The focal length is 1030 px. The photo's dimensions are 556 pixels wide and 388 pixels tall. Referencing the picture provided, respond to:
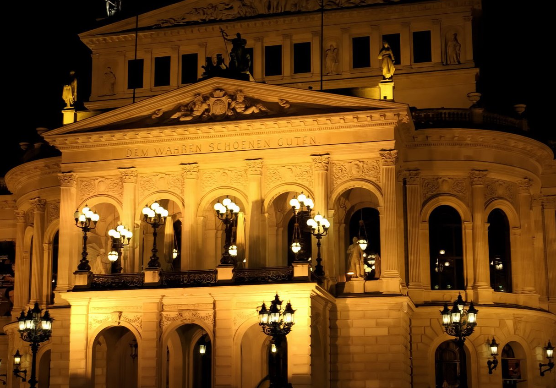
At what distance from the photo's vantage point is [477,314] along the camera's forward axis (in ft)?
157

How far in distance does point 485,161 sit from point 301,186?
10.2 m

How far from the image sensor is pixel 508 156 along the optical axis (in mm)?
50880

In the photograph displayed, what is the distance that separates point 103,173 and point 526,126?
21.4 metres

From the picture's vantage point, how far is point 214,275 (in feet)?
140

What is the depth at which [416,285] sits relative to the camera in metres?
48.8

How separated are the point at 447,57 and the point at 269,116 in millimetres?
12915

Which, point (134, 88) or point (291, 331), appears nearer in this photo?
point (291, 331)

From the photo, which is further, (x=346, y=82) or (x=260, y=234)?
(x=346, y=82)

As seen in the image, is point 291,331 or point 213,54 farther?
point 213,54

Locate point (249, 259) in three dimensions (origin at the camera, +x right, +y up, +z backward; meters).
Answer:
(-1.24, -2.86, -45.19)

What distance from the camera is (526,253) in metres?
50.9

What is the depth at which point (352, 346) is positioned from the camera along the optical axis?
4418 centimetres

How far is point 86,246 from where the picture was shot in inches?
1838

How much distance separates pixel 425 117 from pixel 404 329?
442 inches

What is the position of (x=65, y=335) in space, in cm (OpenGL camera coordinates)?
(-1037, -689, -5044)

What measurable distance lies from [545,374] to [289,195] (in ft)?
50.0

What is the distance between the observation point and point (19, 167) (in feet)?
183

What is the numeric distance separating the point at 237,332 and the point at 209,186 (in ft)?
25.5

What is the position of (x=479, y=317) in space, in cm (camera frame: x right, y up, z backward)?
(948, -579, -4817)

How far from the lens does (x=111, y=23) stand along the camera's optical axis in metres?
58.1
